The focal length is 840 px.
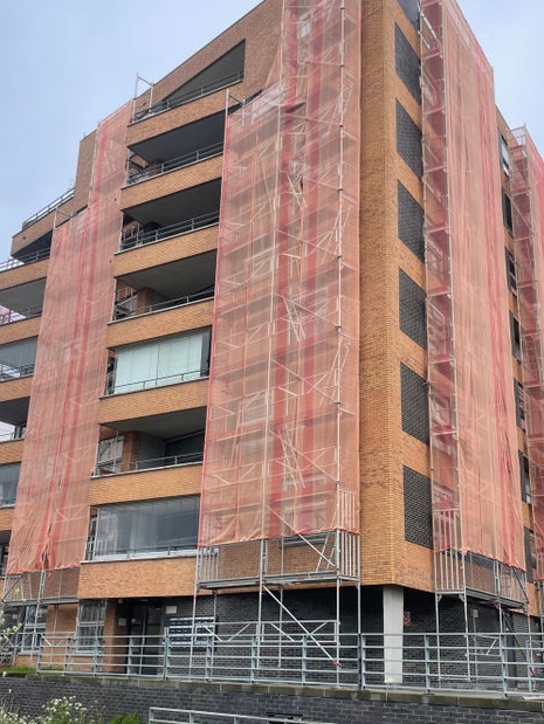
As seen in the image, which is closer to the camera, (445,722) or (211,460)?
(445,722)

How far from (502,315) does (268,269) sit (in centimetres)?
976

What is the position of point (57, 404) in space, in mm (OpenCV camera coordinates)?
(-8016, 1579, 31547)

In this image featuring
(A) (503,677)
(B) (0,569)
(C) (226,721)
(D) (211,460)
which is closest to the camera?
(A) (503,677)

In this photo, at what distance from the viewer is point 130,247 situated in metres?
32.1

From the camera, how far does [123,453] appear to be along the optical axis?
29.4 meters

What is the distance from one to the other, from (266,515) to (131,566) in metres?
5.99

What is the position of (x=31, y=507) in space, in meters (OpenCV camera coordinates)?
(-8.78, 5.29, 30.65)

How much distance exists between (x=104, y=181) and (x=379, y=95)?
42.2 feet

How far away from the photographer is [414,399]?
23.7 metres

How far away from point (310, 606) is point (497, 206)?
57.9ft

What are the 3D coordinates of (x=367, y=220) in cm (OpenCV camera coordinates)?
(279, -412, 2447)

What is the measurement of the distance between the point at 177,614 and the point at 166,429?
21.3 ft

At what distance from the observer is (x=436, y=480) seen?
23.2 meters

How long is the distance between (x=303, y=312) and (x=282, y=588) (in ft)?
24.8

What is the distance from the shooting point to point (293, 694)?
1574cm

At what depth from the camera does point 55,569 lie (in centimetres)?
2848

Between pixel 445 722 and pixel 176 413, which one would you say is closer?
pixel 445 722

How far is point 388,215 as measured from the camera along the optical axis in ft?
79.1

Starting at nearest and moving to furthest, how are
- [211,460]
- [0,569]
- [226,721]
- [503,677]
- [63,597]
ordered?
1. [503,677]
2. [226,721]
3. [211,460]
4. [63,597]
5. [0,569]

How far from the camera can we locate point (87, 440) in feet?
96.0

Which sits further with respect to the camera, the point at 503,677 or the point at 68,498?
the point at 68,498

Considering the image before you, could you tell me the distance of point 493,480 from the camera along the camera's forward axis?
83.4 feet
